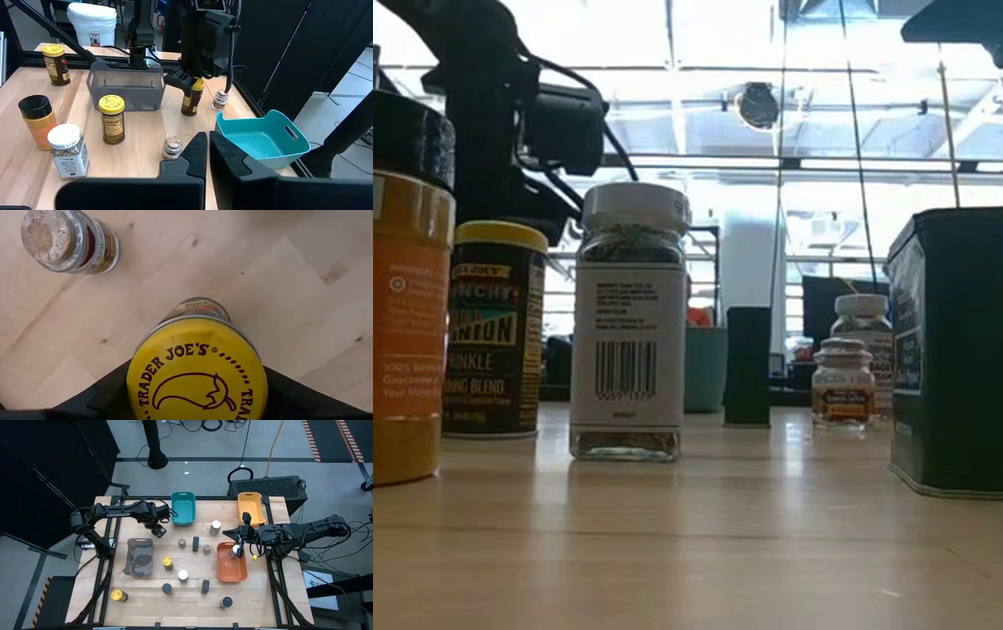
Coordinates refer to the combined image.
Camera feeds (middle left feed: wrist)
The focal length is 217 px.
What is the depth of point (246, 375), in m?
0.066
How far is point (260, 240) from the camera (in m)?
0.150
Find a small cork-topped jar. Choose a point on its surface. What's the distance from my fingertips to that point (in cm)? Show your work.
Where the fingertips would meet: at (187, 369), depth ~ 11.0 cm
Small cork-topped jar: at (70, 240), depth ~ 11.9 cm
Ahead = object depth - fingertip depth = 11.9 - 11.0 = 0.9 cm
Right of the fingertips ~ -6.4 cm
Down from the fingertips ~ -7.0 cm
Total distance = sqrt(ahead**2 + right**2 + down**2) = sqrt(0.9**2 + (-6.4)**2 + (-7.0)**2) = 9.5 cm
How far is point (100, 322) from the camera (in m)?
0.188
